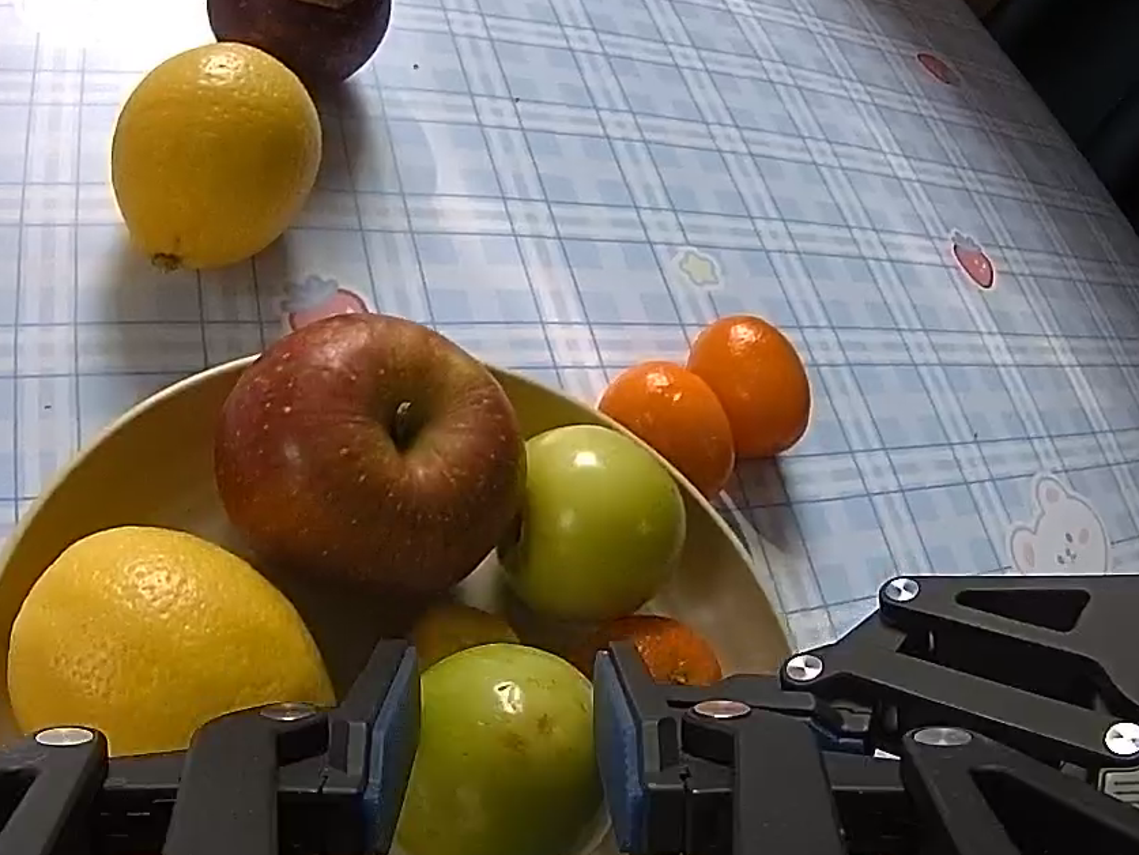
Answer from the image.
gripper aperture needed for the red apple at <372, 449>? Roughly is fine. ~64 millimeters.
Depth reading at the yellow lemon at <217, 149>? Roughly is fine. ~238 millimeters.
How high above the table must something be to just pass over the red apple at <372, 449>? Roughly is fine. ~63 millimeters.
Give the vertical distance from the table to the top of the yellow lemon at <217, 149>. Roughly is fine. ~54 millimeters.
